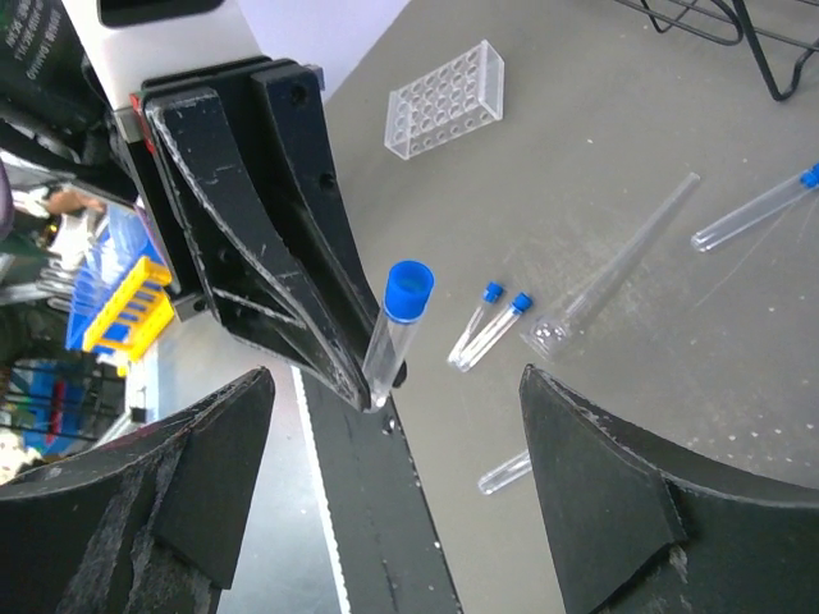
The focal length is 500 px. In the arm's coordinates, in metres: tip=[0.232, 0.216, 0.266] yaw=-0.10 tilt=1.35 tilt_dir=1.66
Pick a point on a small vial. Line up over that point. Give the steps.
Small vial: pixel (411, 280)
Spot straight below the gripper: (644, 458)
Offset right in the picture ≈ 0.018 m (measured parallel to the ground, though from here the point appears left of the landing spot)
Offset up in the picture ≈ 0.021 m
Picture right, in the arm's axes = (cos(yaw), sin(yaw)) = (cos(-0.10), sin(-0.10)) = (0.995, -0.100)
Picture up, in the arm's axes = (-sin(yaw), cos(yaw)) = (0.100, 0.995)
Move = offset right * picture right + offset up * picture up = 0.018 * (0.995, -0.100) + 0.021 * (0.100, 0.995) = (0.020, 0.019) m
New position = tip + move = (0.232, 0.216) + (0.020, 0.019) = (0.252, 0.235) m
Length of the move = sqrt(0.020^2 + 0.019^2) = 0.028 m
Already lined up (within 0.02 m)? 0.028 >= 0.02, so no
